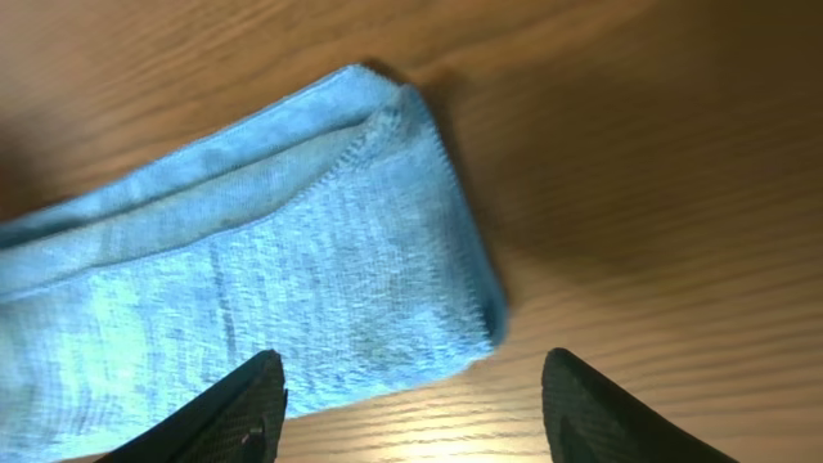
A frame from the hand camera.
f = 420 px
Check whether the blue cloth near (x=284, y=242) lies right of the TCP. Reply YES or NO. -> NO
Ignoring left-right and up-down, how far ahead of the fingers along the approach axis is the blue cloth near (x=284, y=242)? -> The blue cloth near (x=284, y=242): 100mm.
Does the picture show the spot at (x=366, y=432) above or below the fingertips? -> In the picture, the spot at (x=366, y=432) is below the fingertips.
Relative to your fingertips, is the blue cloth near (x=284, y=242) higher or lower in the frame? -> In the frame, the blue cloth near (x=284, y=242) appears higher than the fingertips.
